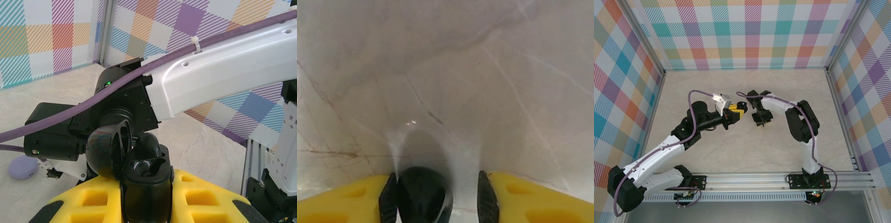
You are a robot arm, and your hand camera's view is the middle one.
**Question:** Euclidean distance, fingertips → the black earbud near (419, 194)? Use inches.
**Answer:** 0.4 in

